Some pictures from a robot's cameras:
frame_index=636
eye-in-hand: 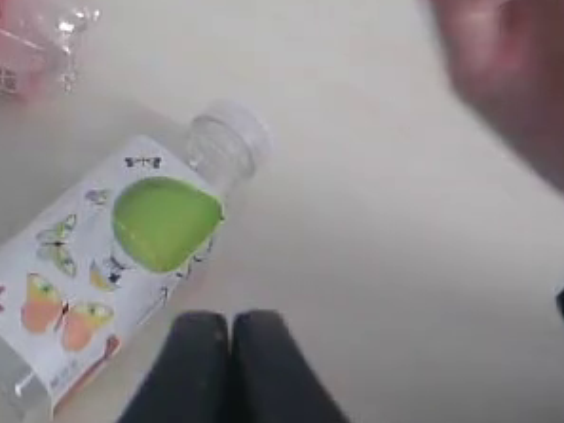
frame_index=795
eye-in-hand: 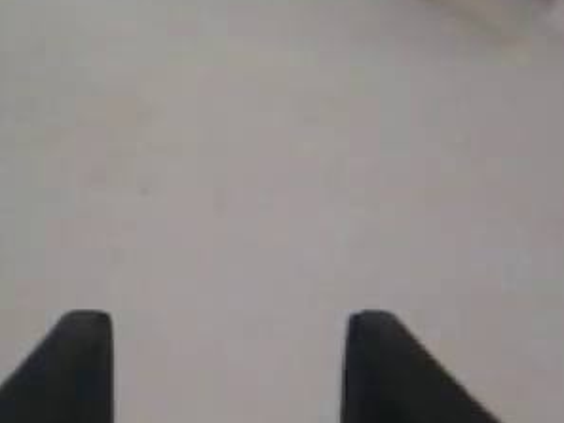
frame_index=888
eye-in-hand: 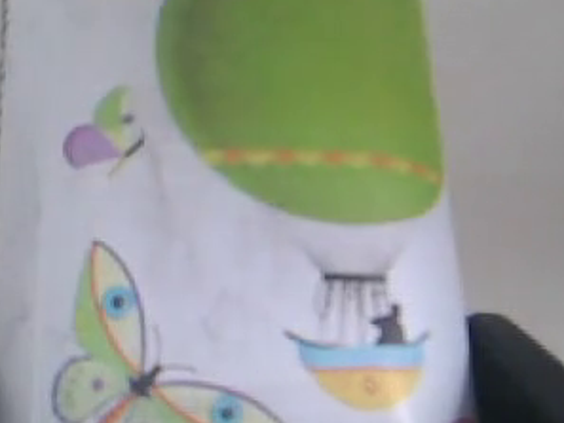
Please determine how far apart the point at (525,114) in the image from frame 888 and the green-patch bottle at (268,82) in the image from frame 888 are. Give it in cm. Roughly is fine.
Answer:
Approximately 13 centimeters
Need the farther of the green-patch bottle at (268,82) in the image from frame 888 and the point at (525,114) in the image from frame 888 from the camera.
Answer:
The point at (525,114) in the image from frame 888
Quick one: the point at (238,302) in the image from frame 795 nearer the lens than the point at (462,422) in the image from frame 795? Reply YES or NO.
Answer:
NO
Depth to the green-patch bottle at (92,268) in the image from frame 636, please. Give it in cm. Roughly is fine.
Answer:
Approximately 38 centimeters
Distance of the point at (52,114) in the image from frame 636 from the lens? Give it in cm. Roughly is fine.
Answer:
Approximately 48 centimeters
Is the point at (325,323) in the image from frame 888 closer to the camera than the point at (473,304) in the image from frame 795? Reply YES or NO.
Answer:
YES
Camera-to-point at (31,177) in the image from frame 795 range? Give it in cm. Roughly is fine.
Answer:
Approximately 23 centimeters
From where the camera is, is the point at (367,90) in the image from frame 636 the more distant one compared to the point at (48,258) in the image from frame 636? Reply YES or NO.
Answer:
YES
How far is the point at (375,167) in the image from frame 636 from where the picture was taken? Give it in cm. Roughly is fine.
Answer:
Approximately 51 centimeters
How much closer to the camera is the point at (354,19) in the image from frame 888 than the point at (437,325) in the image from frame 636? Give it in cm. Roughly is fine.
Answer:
37 centimeters
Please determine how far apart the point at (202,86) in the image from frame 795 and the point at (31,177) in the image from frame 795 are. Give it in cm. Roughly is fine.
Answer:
Approximately 5 centimeters
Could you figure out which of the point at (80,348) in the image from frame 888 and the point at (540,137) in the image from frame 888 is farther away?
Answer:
The point at (540,137) in the image from frame 888
